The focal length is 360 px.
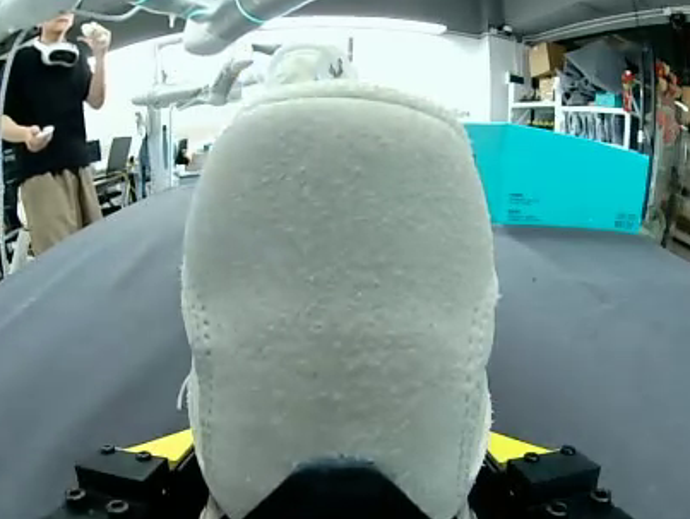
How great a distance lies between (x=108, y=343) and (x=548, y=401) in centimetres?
25.7

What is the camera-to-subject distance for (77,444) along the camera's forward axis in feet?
0.370

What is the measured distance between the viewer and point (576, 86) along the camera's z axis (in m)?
2.909

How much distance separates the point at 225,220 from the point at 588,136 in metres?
4.042

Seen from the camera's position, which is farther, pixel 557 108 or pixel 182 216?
pixel 557 108

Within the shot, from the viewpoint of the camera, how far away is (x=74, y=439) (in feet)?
0.377

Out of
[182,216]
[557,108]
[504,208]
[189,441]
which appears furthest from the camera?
[557,108]

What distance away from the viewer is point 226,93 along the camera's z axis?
1639 mm

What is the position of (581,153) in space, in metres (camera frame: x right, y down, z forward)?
(0.325, -0.157, 0.407)

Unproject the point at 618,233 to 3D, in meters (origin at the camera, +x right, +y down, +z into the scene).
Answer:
(0.432, -0.054, 0.449)

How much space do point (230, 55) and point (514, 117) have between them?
435.6 centimetres

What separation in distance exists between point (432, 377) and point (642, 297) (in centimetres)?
32.2

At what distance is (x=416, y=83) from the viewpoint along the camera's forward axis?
14.678 ft

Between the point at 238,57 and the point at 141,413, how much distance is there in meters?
1.609

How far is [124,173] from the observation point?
1.972 meters

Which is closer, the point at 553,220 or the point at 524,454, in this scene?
the point at 524,454

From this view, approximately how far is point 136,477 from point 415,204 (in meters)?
0.079

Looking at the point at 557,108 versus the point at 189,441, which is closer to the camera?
the point at 189,441

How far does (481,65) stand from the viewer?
4429mm

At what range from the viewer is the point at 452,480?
0.058m

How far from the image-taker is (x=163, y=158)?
2018 mm

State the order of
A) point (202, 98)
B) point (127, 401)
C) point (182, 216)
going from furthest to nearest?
1. point (202, 98)
2. point (182, 216)
3. point (127, 401)

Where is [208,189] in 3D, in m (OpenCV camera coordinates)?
(-0.025, -0.014, 0.063)
